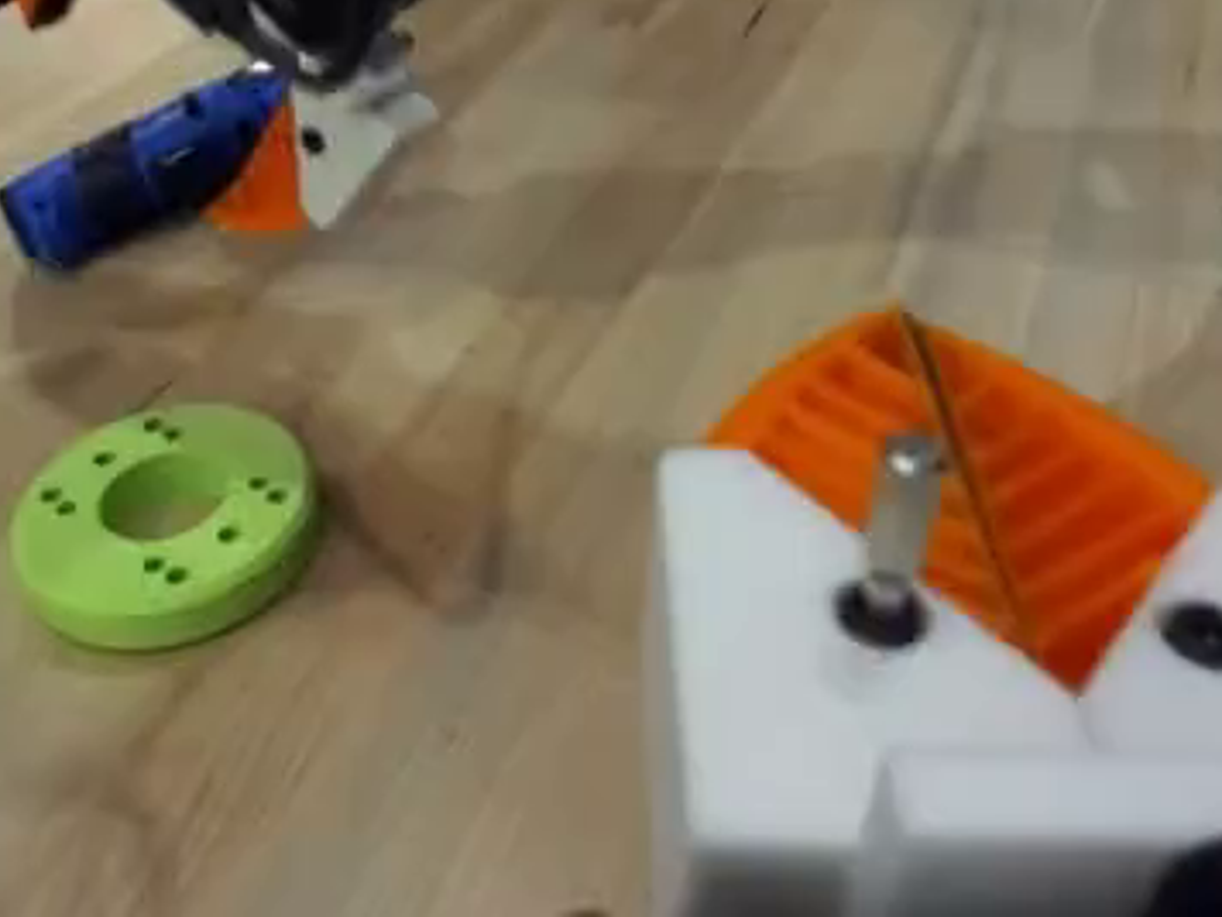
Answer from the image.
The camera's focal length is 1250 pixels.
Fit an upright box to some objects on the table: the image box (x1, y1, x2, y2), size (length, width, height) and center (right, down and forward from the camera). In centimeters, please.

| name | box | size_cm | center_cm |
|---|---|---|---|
| green plastic ring | [10, 405, 316, 649] | [8.3, 8.2, 2.1] | [-13.3, 2.3, 38.1] |

